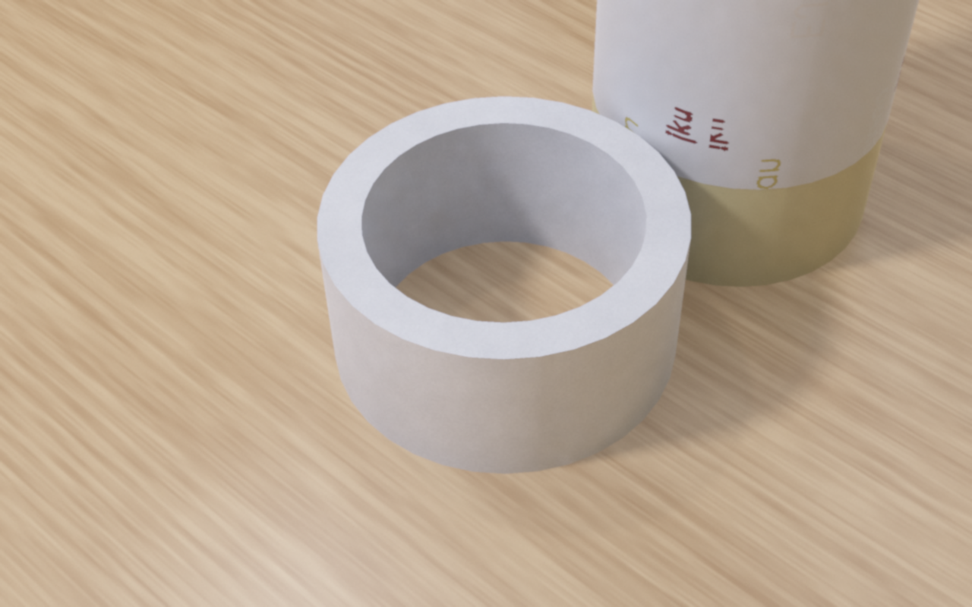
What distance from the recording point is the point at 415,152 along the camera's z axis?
0.390 meters

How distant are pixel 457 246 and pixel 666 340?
87mm

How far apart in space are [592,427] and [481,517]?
0.038m

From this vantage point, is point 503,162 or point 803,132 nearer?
point 803,132

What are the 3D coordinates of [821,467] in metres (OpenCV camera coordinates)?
(0.090, 0.044, 0.370)

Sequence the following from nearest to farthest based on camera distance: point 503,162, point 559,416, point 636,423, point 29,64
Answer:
point 559,416
point 636,423
point 503,162
point 29,64

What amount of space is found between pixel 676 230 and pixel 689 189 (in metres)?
0.031

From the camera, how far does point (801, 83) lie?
0.357 metres

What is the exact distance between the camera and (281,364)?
1.302 ft

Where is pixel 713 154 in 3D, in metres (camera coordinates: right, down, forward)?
(0.062, -0.041, 0.378)

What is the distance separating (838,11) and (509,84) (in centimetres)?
15.9

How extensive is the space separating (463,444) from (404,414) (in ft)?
0.057

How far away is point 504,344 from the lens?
0.338 meters

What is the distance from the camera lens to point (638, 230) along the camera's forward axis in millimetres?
382

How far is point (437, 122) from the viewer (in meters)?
0.394

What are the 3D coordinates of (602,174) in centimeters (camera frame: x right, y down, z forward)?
(3.3, -3.6, 39.1)

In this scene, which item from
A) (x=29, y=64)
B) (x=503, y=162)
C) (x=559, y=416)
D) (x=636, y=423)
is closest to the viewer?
(x=559, y=416)

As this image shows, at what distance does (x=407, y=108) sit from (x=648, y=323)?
0.159 meters

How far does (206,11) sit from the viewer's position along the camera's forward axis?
513mm

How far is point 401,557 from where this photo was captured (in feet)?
1.158

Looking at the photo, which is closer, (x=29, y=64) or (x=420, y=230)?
(x=420, y=230)

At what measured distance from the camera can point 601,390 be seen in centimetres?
35.4
